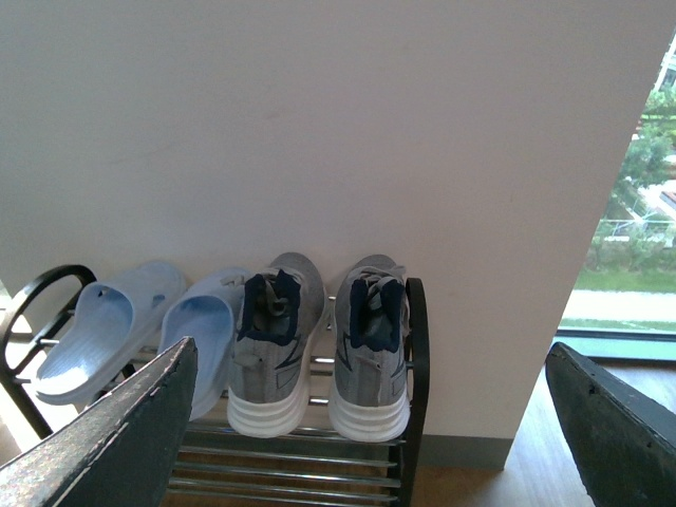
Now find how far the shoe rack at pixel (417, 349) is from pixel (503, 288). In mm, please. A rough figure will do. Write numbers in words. two hundred thirty-seven millimetres
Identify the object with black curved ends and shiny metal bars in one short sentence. It is a shoe rack.
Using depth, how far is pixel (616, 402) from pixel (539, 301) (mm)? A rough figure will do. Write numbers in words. five hundred ninety-nine millimetres
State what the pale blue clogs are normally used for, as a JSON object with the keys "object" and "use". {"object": "pale blue clogs", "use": "wearing on the feet"}
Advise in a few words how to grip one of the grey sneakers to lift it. Pinch the heel collar, then lift.
